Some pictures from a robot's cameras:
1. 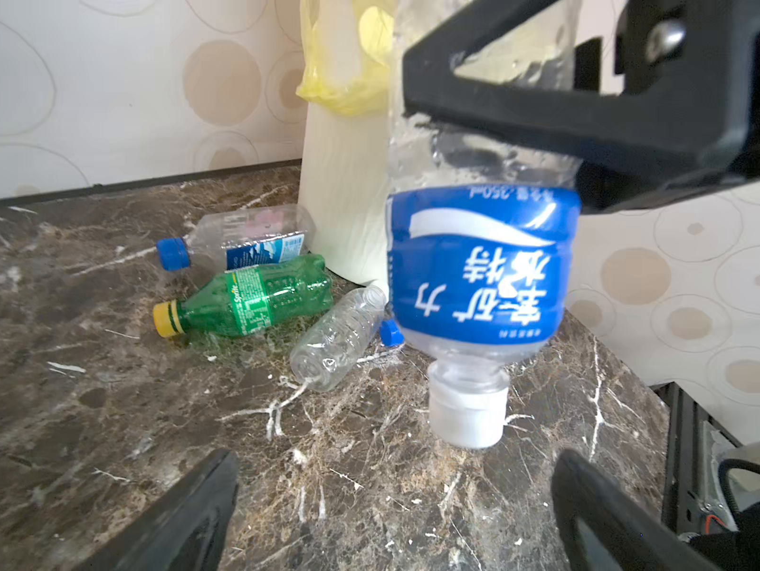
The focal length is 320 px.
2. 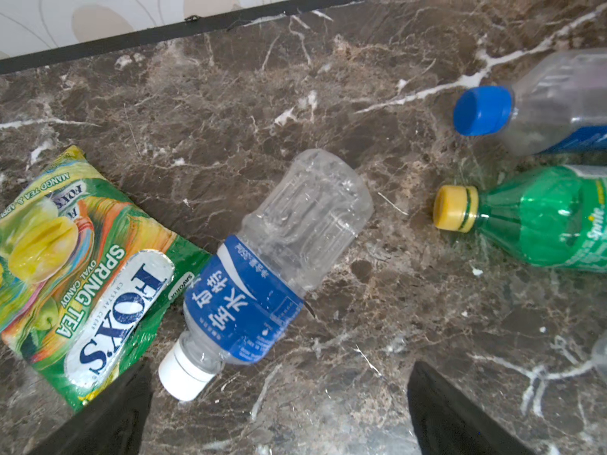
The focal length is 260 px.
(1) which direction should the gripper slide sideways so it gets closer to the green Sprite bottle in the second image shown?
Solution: right
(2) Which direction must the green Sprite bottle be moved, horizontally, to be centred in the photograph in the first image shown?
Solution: right
